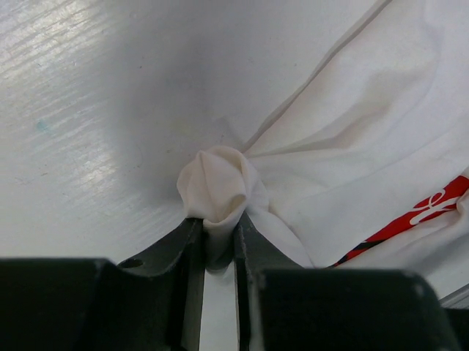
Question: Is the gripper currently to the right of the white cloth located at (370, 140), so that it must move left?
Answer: no

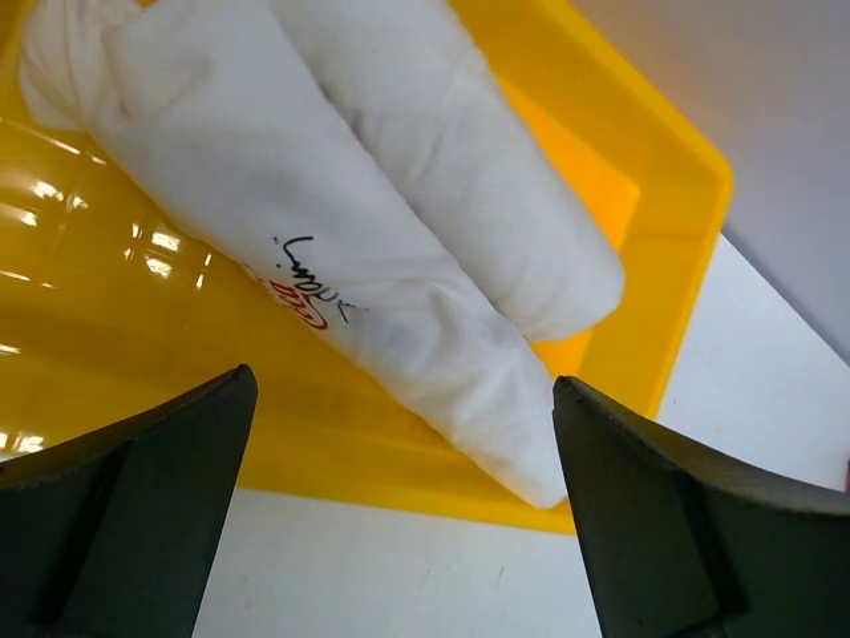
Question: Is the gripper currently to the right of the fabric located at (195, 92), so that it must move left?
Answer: yes

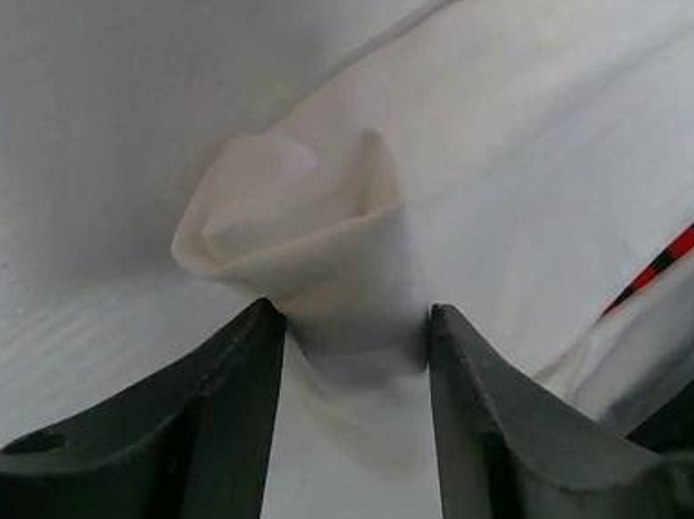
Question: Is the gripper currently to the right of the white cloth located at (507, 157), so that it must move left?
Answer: no

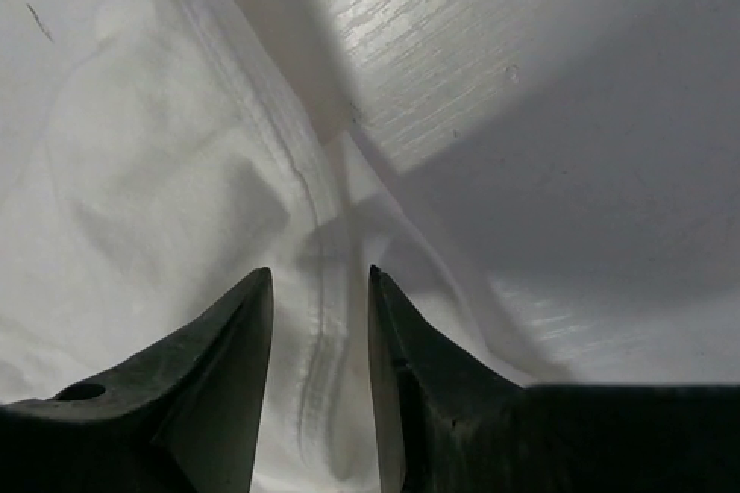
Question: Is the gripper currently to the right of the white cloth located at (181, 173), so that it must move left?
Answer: yes

